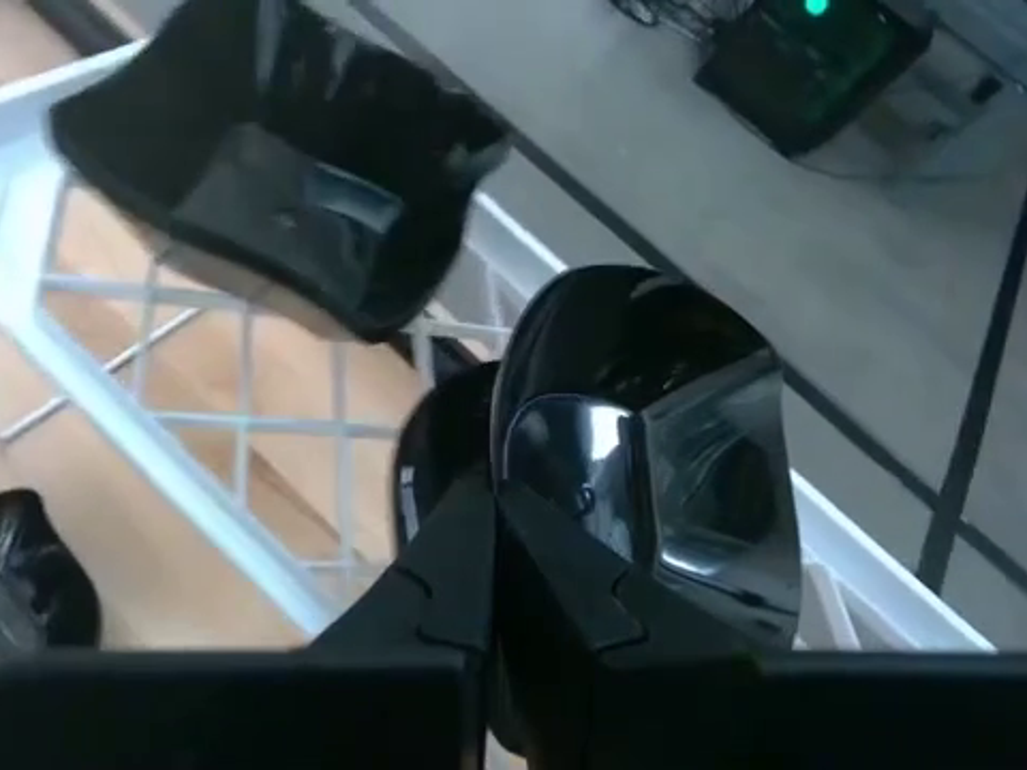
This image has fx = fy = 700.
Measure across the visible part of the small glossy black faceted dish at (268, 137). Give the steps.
Physical span ≈ 8.9 cm
Opposite edges: (118, 72), (456, 252)
Span in pixels = √((456 - 118)² + (252 - 72)²) = 383 px
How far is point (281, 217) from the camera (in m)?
0.19
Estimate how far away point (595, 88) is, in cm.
177.6
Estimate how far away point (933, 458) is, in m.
1.57
